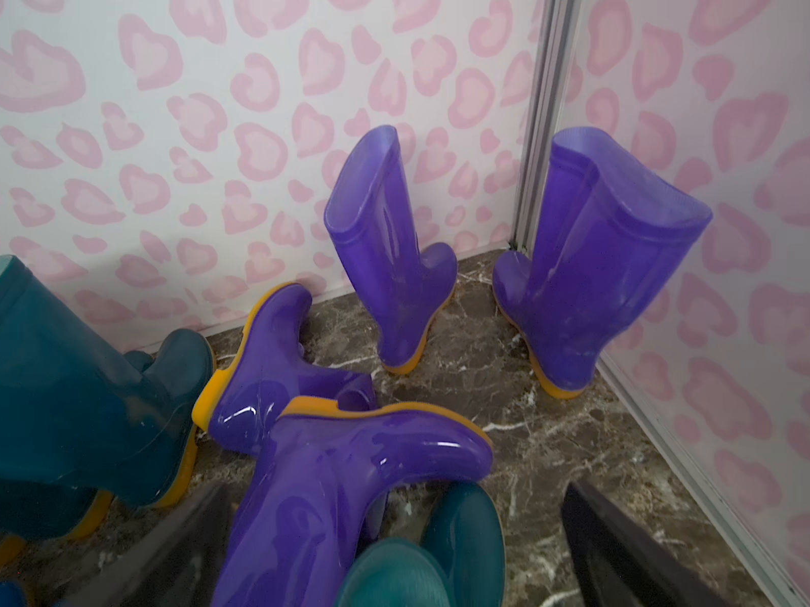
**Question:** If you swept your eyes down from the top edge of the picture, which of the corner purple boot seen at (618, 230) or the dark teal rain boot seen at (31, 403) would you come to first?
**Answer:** the corner purple boot

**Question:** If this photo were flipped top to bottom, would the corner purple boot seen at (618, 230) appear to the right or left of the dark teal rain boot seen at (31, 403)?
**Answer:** right

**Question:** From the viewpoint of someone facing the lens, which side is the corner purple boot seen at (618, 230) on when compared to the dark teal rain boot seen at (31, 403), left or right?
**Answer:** left

